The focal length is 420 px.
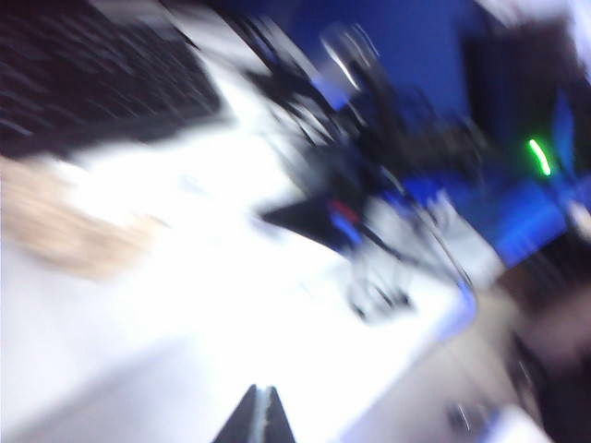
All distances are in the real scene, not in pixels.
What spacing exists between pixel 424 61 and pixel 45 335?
0.599 meters

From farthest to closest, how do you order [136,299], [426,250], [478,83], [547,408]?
[547,408], [426,250], [136,299], [478,83]

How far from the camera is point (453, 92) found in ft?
2.048

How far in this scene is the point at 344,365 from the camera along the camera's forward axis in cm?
41.8

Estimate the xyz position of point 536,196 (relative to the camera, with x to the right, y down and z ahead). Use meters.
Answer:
(0.323, -0.037, 0.586)

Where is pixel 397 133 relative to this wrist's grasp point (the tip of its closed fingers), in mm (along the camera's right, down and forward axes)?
(73, -99, 191)

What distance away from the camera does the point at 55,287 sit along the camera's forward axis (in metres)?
0.295

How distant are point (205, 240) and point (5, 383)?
172mm

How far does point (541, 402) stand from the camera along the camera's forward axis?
3.595 feet

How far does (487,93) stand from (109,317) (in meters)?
0.291

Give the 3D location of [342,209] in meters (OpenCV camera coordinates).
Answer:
(0.026, -0.009, 0.280)

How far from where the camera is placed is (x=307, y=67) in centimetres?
76.4

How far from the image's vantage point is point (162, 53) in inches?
17.92

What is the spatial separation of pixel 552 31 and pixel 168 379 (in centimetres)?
35.0

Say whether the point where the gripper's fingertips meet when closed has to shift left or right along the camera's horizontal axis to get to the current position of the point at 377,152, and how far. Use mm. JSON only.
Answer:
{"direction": "right", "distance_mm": 60}

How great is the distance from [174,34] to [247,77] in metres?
0.100

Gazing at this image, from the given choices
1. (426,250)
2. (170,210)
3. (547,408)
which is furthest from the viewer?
(547,408)

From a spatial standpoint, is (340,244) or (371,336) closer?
(340,244)

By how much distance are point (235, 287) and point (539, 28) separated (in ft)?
0.908

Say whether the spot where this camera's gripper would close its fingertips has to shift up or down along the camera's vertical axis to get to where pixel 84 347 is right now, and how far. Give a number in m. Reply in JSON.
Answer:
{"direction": "down", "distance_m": 0.045}

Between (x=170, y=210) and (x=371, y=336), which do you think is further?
(x=371, y=336)

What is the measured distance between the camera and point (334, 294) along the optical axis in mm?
465

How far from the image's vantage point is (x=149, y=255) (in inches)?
13.37

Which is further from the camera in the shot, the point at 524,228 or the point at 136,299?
the point at 524,228

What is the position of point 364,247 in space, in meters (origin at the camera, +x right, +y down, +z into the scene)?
(0.076, 0.032, 0.522)

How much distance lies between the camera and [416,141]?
28.2 cm

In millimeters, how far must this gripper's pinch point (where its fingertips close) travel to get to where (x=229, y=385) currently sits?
285
